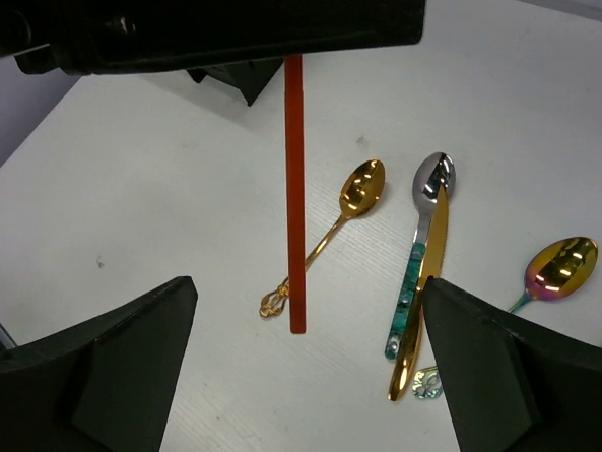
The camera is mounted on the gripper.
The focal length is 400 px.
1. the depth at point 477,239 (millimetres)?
Around 390 mm.
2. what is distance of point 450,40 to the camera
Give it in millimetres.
Close to 486 mm.
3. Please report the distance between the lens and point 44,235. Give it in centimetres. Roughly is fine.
The camera is 55 cm from point 44,235.
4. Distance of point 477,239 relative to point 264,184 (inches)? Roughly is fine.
~10 in
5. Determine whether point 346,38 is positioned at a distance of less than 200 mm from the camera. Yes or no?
yes
